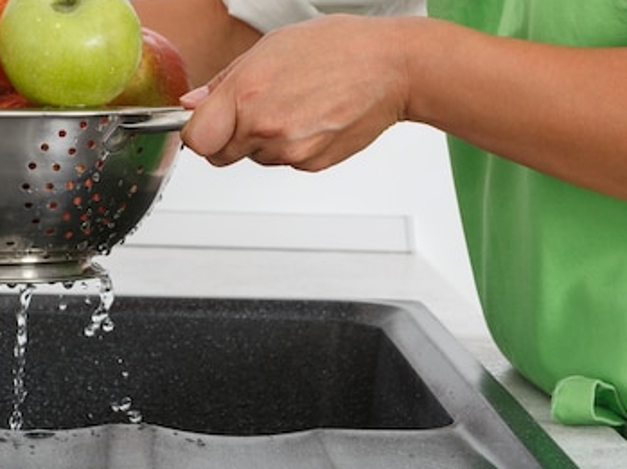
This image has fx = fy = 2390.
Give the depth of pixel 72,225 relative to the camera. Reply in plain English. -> It's about 124cm away.
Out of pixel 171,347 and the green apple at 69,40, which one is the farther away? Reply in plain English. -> Pixel 171,347 is deeper.
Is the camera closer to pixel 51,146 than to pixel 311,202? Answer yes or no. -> Yes.
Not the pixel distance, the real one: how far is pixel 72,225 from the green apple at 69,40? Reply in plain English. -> Around 10cm, point to point.
